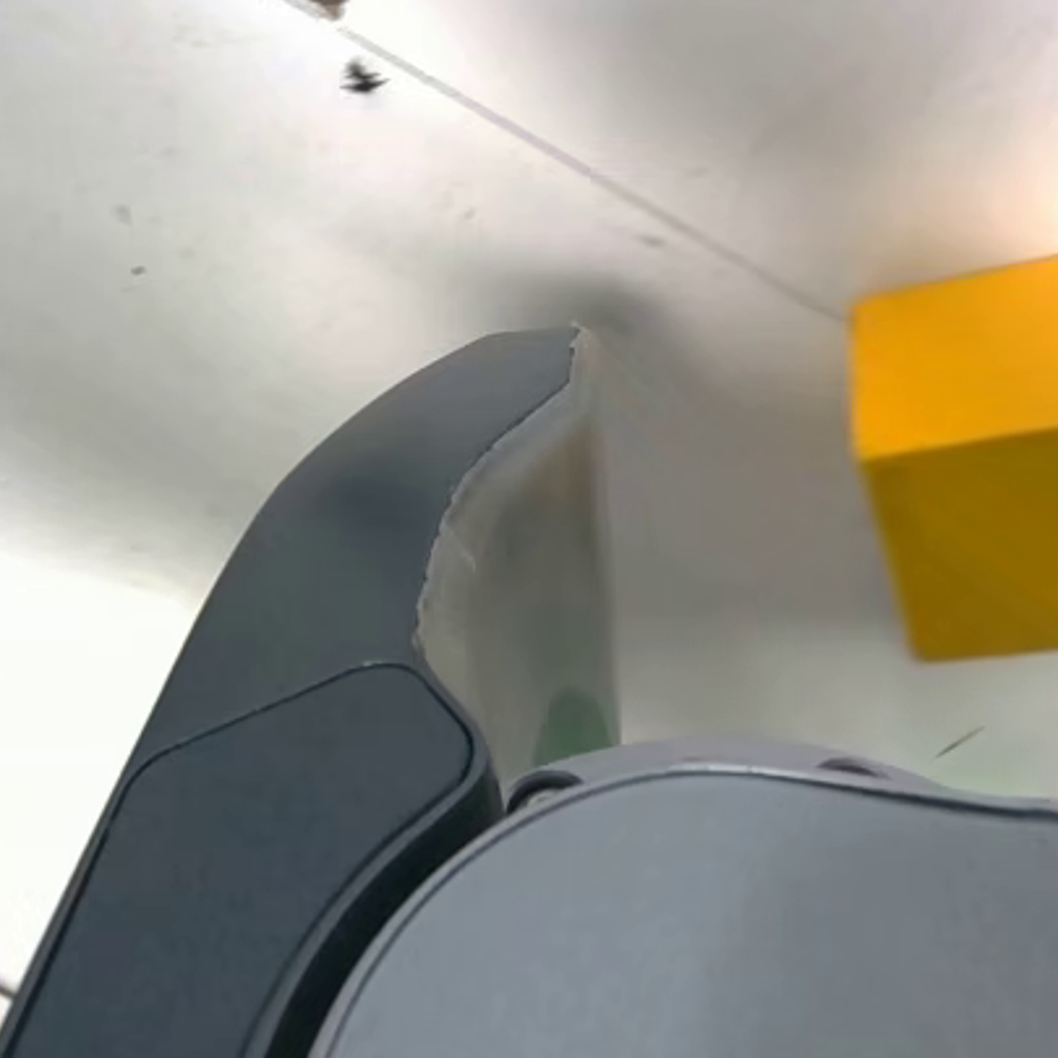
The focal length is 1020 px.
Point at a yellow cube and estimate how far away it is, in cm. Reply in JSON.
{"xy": [1027, 406], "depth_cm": 12.4}
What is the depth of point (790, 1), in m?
0.134
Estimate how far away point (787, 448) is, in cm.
17.9
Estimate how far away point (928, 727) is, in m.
0.216
